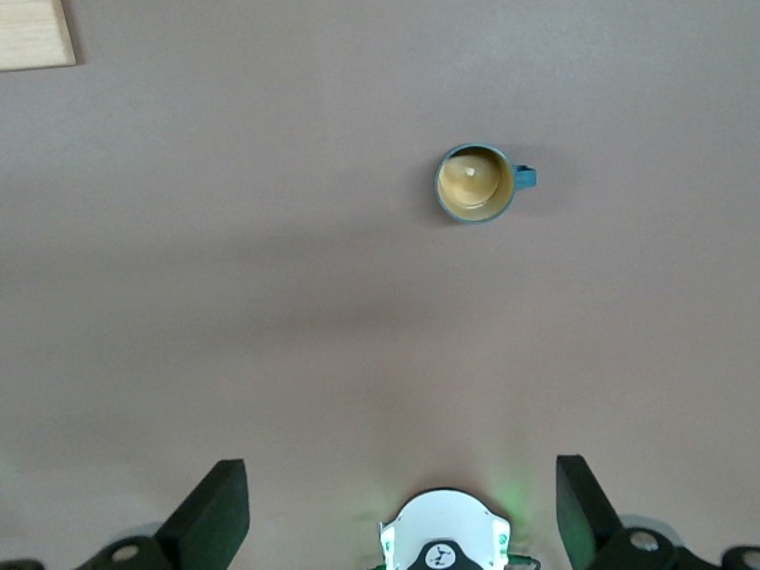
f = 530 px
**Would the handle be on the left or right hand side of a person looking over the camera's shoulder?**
right

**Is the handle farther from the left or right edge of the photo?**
left

